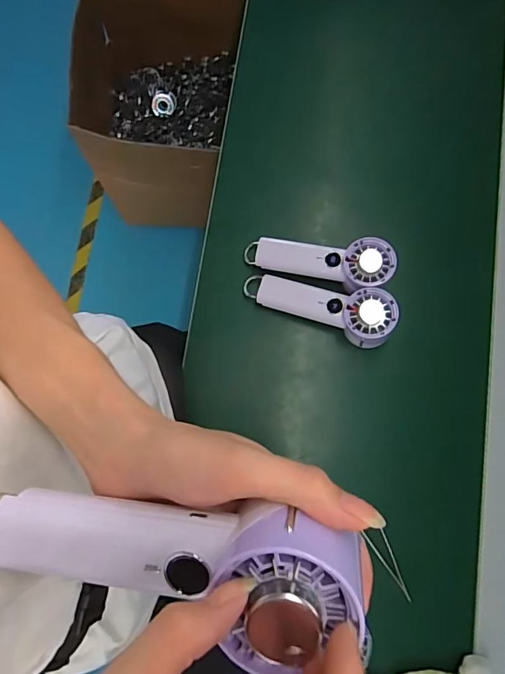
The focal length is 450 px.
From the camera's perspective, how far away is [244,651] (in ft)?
0.622

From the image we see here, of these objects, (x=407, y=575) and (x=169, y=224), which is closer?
(x=407, y=575)

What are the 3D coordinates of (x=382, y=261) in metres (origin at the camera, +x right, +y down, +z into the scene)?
(0.160, -0.093, 0.556)

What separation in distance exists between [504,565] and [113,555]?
1.731ft

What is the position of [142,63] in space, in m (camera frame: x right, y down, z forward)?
(-0.299, -0.745, 1.234)

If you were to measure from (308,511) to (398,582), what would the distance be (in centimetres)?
44.2

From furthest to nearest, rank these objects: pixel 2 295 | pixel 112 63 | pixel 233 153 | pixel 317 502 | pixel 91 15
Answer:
1. pixel 112 63
2. pixel 91 15
3. pixel 233 153
4. pixel 2 295
5. pixel 317 502

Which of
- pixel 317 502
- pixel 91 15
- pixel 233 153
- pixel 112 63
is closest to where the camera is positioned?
pixel 317 502

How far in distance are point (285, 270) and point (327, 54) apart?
332 mm

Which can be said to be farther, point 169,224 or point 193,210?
point 169,224

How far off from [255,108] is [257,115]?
0.44 inches

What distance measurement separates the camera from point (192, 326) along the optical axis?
0.608 meters

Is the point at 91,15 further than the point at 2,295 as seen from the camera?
Yes

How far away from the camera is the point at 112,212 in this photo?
1416mm

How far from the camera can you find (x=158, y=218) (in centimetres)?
136.4

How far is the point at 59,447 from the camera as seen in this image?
0.294m

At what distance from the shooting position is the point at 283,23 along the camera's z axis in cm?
65.6

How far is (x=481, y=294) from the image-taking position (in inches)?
24.57

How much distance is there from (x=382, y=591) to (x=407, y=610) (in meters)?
0.040

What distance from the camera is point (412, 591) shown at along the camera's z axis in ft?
1.789

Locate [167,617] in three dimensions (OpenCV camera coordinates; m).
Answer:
(-0.030, 0.099, 0.160)

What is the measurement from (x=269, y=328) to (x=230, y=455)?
406mm

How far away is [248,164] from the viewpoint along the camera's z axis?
64.2cm
